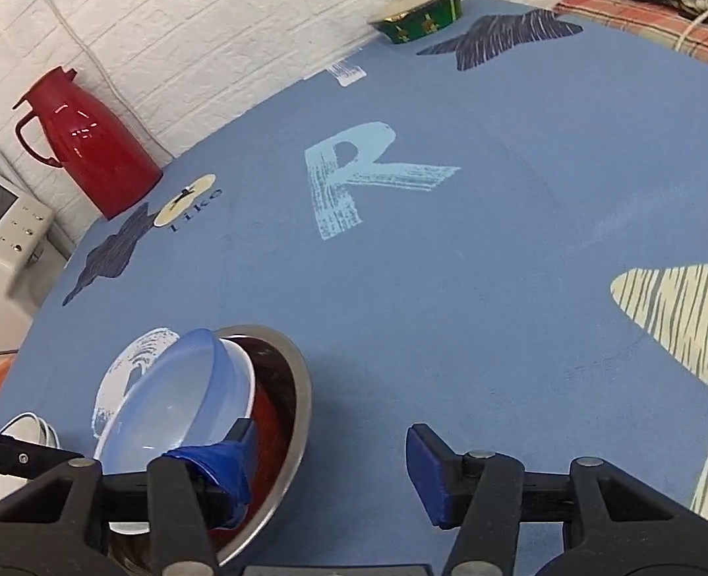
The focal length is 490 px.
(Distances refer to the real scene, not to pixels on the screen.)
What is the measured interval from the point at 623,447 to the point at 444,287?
136mm

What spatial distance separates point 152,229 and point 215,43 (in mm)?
383

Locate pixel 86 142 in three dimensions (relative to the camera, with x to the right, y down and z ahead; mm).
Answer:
(-453, -255, 728)

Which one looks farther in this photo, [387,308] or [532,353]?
[387,308]

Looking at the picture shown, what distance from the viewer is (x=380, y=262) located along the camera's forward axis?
0.313 m

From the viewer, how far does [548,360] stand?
8.02 inches

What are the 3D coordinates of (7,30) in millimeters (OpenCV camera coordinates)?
(-639, -495, 657)

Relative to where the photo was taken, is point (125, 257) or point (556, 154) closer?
point (556, 154)

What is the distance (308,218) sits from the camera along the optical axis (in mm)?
406

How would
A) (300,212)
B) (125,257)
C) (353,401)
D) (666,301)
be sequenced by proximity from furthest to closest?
(125,257) > (300,212) > (353,401) > (666,301)

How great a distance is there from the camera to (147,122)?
828 millimetres

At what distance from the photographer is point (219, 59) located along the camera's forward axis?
78.6 centimetres

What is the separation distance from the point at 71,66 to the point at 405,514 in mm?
921

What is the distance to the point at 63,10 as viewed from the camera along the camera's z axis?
66.8 centimetres

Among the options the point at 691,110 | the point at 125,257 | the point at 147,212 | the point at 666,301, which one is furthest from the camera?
the point at 147,212

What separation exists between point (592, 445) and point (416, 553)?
79 millimetres

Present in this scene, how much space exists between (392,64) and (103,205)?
0.548m

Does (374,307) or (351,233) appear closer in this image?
(374,307)

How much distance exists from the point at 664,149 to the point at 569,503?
26.8 cm

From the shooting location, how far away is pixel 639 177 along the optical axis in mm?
252

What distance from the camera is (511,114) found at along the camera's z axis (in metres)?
0.371

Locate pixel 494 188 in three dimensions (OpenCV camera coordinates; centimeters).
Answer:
(9.3, -6.6, 31.1)

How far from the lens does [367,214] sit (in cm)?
36.3
